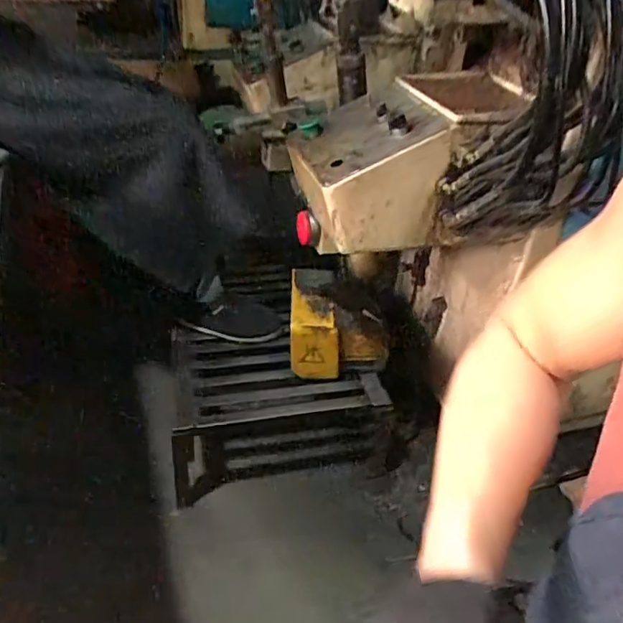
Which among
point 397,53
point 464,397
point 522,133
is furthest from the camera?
point 397,53

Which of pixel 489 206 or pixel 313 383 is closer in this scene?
pixel 489 206

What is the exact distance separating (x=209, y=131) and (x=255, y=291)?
1.633 feet

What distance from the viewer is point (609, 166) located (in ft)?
2.14

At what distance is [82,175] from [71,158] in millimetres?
106

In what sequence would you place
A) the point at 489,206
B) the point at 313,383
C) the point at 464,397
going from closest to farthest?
the point at 464,397 < the point at 489,206 < the point at 313,383

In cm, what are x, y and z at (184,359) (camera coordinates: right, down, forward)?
(-28.1, 10.5, 124.1)

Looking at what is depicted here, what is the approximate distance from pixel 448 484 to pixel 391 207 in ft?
1.98

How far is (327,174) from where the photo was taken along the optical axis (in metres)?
0.87

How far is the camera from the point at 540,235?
39.44 inches

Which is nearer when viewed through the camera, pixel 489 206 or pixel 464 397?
pixel 464 397

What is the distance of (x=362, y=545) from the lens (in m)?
1.29

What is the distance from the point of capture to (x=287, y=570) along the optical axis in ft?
4.07

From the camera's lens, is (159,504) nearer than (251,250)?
Yes

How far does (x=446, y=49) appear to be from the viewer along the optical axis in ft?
4.34

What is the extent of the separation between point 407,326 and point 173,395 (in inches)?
22.18

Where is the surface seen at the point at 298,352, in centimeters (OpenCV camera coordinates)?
(-2.7, 8.9, 121.7)

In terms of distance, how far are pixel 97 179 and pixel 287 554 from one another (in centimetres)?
89.4

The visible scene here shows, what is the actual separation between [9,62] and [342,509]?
3.563ft

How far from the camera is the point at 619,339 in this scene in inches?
14.32

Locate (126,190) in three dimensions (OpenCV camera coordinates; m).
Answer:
(-0.371, -0.243, 1.129)

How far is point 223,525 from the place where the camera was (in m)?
1.24

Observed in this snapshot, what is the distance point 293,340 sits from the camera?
1.20 metres
